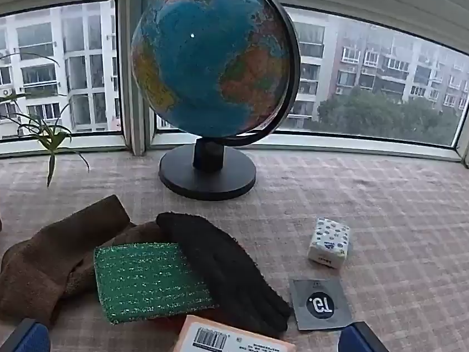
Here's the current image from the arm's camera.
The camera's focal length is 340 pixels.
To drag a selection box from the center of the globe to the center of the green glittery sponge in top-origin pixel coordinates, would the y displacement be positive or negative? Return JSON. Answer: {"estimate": "positive"}
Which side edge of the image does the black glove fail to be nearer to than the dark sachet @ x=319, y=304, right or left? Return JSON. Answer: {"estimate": "right"}
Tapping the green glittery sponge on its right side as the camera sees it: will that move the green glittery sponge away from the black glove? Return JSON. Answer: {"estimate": "yes"}
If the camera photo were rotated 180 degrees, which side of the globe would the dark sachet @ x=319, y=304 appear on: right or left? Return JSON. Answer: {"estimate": "left"}
